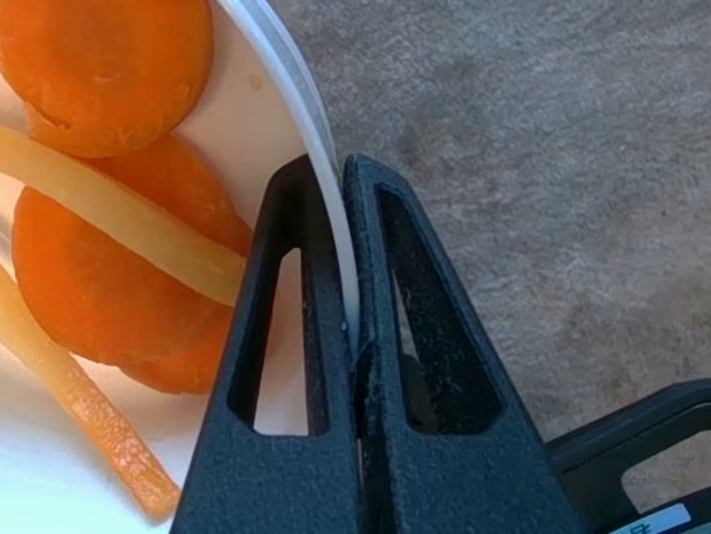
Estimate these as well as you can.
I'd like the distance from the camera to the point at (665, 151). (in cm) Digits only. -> 76.0
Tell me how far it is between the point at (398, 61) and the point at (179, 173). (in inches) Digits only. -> 24.5
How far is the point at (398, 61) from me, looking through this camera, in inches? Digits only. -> 28.7
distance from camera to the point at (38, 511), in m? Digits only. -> 0.141
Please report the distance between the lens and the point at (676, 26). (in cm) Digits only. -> 72.4
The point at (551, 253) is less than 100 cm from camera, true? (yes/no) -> Yes
